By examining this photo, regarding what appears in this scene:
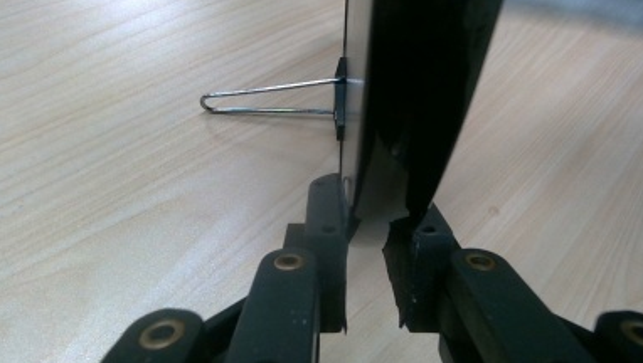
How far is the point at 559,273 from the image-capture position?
189 millimetres

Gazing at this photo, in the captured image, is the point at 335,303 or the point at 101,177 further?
the point at 101,177

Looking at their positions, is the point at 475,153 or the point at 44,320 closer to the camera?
the point at 44,320

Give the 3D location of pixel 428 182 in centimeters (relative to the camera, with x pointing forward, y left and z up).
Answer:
(6.7, -2.0, 0.0)

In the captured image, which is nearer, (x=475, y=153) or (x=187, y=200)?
(x=187, y=200)

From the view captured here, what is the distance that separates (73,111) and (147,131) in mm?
36

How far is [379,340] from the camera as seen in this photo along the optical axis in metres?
0.157

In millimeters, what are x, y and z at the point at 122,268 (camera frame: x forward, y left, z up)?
(151, 82, -36)

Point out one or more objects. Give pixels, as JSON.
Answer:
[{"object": "wire stand", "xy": [270, 98]}]

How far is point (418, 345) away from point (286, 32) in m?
0.191

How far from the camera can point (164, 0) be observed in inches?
8.77

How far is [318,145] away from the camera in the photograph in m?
0.196

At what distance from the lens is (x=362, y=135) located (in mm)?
62

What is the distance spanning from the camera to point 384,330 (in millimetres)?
160

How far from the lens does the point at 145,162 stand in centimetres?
17.4

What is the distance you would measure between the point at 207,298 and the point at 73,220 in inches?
2.63

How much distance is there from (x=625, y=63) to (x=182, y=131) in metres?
0.336

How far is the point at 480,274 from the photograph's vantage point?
0.225 ft
